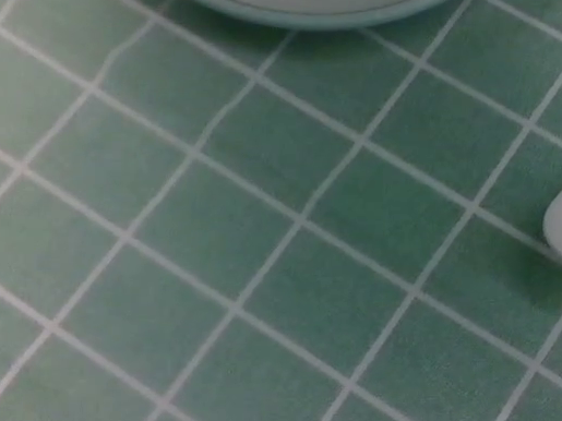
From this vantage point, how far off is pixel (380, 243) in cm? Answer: 34.9
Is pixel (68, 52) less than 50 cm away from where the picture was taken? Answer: yes
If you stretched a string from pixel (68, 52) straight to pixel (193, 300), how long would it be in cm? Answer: 11.3
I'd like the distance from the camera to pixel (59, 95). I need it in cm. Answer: 38.6
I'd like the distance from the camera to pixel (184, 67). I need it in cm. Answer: 38.5
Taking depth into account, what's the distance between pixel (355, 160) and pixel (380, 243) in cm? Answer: 3.4
